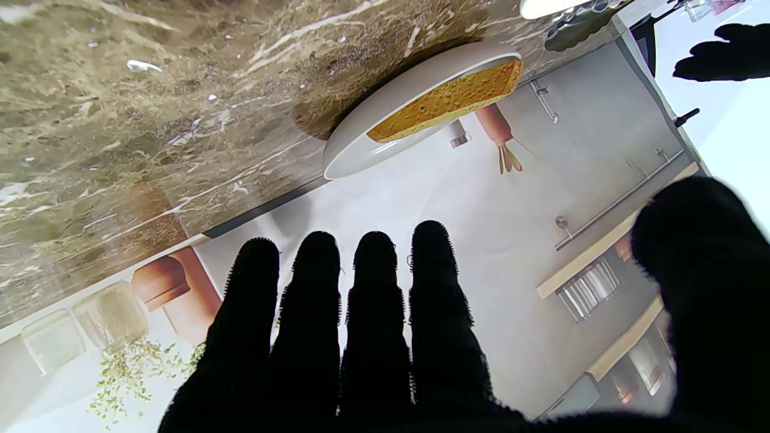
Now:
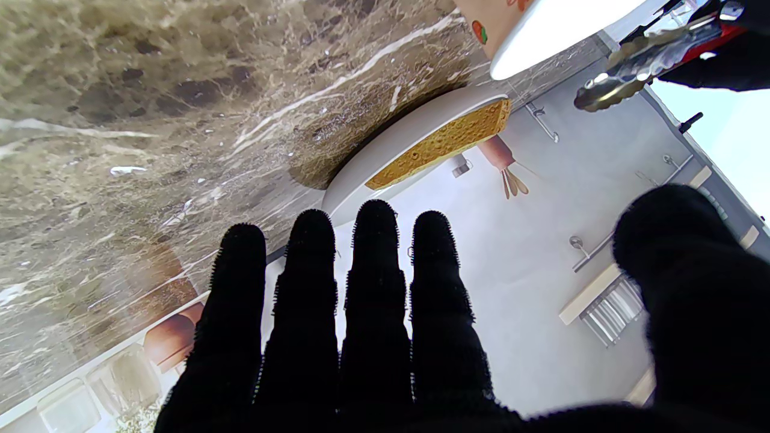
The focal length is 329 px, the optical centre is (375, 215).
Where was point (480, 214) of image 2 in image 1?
[473, 187]
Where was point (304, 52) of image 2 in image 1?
out of view
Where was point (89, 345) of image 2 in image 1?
[78, 273]
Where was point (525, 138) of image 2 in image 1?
[525, 116]
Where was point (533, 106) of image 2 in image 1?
[538, 84]
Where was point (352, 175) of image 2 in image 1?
[356, 123]
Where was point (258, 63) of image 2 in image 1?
out of view
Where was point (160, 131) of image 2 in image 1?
[182, 25]
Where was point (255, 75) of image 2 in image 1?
out of view
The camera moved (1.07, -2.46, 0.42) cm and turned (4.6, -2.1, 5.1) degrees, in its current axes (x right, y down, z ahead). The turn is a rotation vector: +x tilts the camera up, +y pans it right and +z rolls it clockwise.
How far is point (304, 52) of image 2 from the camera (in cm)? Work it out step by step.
Same point in image 1: out of view, so can't triangulate
Estimated depth ≈ 14.9 cm
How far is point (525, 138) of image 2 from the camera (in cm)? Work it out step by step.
Same point in image 1: (525, 116)
Lens distortion: small
Corrected for the turn = (525, 116) rotated by (-4.6, 2.1, -5.1) degrees = (528, 129)
Disparity in y = 129 - 138 = -9 px, too small to triangulate
Estimated depth ≈ 81.0 cm
